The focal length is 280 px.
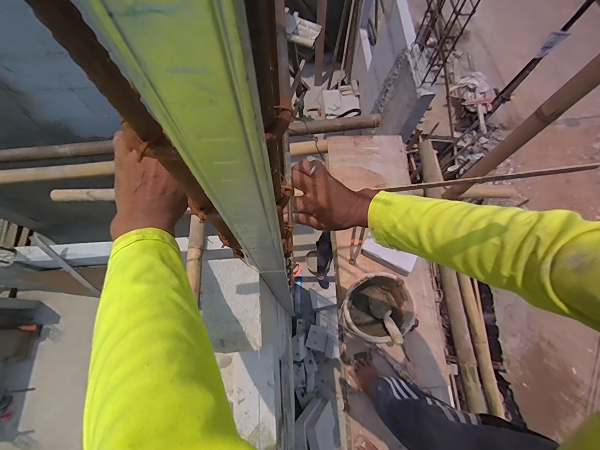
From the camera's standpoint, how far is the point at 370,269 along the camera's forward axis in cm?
119.5

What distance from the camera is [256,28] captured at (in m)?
0.102

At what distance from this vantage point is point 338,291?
3.871 ft

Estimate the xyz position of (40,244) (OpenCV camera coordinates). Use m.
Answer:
(-1.326, 0.100, 1.432)

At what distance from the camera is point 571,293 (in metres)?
0.250

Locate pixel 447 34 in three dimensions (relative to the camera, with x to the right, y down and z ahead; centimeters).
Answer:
(79.3, -102.6, 149.9)

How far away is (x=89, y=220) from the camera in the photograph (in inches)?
63.49

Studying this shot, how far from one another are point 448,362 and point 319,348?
1.783 meters

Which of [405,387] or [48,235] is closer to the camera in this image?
[405,387]

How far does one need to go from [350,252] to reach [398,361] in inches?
17.98

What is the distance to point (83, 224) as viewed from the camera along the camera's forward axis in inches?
62.31

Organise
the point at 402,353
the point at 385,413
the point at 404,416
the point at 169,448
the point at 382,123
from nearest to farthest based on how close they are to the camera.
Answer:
the point at 169,448, the point at 404,416, the point at 385,413, the point at 402,353, the point at 382,123

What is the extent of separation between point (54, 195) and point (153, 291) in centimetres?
170.0

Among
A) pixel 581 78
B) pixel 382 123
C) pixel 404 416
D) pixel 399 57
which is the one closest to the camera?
pixel 581 78

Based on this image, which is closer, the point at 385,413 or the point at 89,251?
the point at 385,413

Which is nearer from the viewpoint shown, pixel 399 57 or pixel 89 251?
pixel 89 251

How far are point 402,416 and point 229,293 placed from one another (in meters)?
0.751

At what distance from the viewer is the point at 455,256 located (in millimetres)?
351

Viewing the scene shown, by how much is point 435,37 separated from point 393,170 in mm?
1009

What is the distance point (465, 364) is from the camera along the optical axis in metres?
1.109

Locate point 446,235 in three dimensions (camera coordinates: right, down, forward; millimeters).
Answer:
(180, 12, 343)

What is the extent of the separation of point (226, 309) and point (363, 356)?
2.952 ft

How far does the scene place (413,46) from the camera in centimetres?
188.0
